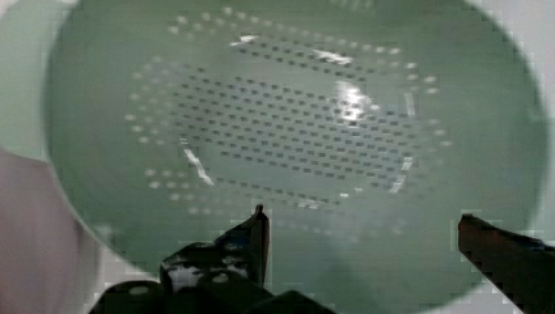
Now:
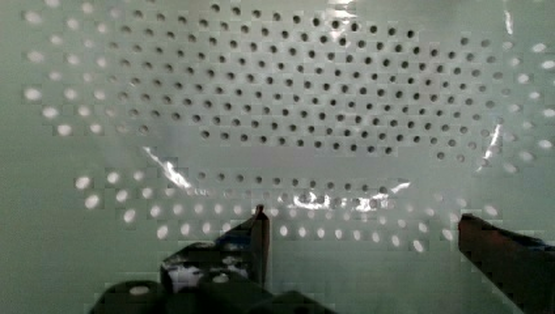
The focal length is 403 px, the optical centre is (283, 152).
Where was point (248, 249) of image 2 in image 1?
on the gripper
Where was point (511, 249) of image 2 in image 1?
on the gripper
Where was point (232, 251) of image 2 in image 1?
on the gripper
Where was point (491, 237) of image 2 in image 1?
on the gripper
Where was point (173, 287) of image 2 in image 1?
on the gripper
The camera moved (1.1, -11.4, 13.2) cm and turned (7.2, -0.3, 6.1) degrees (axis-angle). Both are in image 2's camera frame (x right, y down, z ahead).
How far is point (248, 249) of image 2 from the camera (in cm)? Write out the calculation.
Same point in image 1: it moves with the camera, so can't triangulate
Estimated depth ≈ 12.2 cm
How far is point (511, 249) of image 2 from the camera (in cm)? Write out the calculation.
Same point in image 1: it moves with the camera, so can't triangulate
Estimated depth ≈ 13.5 cm
